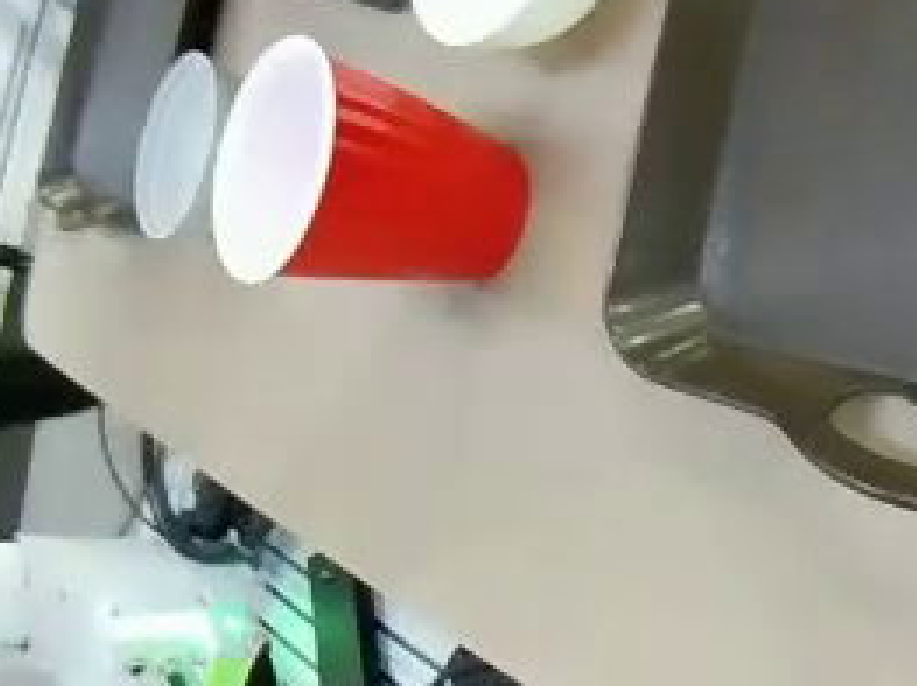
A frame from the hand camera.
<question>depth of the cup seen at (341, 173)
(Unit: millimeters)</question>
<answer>Depth: 463 mm.</answer>
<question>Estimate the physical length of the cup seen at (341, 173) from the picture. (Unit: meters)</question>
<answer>It comes to about 0.131 m.</answer>
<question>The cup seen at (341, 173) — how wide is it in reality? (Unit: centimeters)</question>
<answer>Around 8.0 cm, I'd say.</answer>
